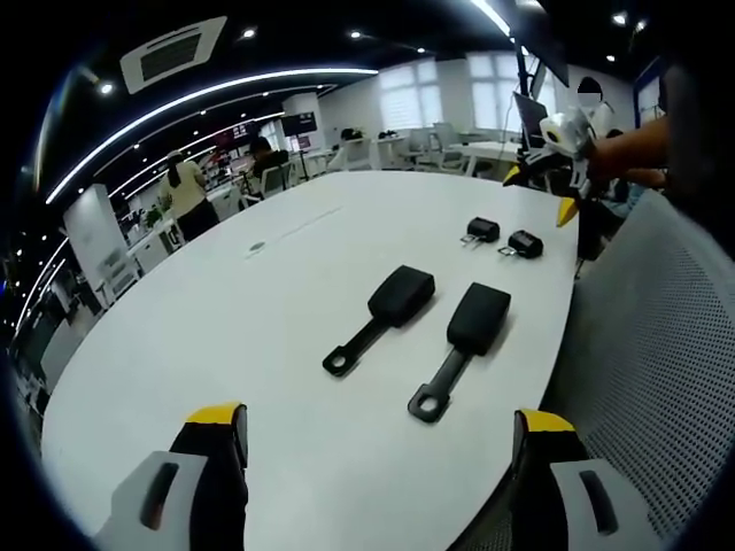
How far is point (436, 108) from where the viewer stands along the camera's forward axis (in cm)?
342.7

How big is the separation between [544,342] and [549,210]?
442mm

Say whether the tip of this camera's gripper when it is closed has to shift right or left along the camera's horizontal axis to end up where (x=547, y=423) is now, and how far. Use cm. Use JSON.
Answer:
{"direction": "right", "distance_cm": 7.0}

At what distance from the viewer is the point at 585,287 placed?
0.252m

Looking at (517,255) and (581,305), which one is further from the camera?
(517,255)

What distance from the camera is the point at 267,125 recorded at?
468.1 centimetres

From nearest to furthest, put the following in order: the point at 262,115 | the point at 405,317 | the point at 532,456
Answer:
the point at 532,456, the point at 405,317, the point at 262,115

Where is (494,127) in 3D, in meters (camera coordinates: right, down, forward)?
(1.945, -2.756, 3.053)

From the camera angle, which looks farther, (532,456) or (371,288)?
(371,288)

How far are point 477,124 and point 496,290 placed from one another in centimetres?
440.5

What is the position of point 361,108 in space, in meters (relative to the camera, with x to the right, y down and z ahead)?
(-0.367, -4.103, 4.296)

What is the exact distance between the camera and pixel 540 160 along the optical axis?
0.306m

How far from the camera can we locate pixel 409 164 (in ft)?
11.101

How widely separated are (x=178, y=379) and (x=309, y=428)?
9.02 inches

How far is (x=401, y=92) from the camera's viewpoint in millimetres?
3599

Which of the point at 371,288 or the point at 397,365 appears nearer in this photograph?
the point at 397,365

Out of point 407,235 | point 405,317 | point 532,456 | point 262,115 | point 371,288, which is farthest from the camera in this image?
point 262,115

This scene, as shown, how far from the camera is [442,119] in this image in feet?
11.426

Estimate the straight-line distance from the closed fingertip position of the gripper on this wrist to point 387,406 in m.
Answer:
0.099

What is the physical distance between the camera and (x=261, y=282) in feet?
1.299

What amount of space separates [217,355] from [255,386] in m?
0.096

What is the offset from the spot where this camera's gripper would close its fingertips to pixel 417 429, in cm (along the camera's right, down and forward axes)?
(3.0, 5.7, 6.7)

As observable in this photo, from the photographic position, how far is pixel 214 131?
3.991 metres

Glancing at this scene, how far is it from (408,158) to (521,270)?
365.4 centimetres

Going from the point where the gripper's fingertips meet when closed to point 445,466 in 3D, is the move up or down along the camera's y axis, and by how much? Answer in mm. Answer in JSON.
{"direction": "down", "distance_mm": 79}

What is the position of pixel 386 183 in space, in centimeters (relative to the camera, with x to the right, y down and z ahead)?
(2.9, -36.9, 76.2)

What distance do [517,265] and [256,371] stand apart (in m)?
0.385
